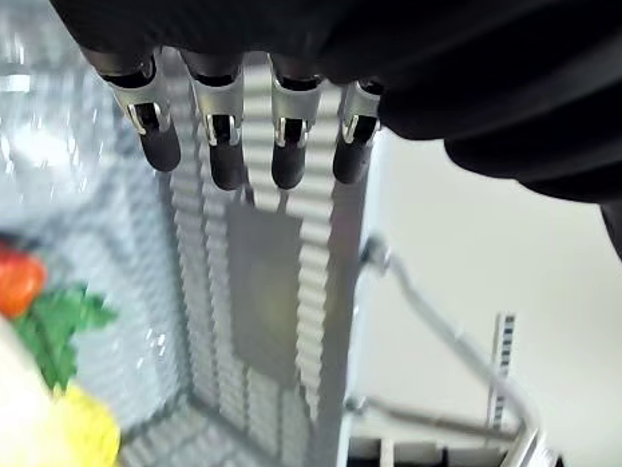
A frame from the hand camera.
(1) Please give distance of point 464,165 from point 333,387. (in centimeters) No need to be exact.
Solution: About 23 cm.
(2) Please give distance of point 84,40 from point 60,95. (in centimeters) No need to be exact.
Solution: About 20 cm.
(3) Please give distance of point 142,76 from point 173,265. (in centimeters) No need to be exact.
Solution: About 26 cm.
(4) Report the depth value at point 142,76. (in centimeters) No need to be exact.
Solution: Maybe 12 cm.
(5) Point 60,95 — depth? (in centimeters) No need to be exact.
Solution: It's about 25 cm away.
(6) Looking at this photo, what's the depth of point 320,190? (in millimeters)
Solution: Its depth is about 246 mm.
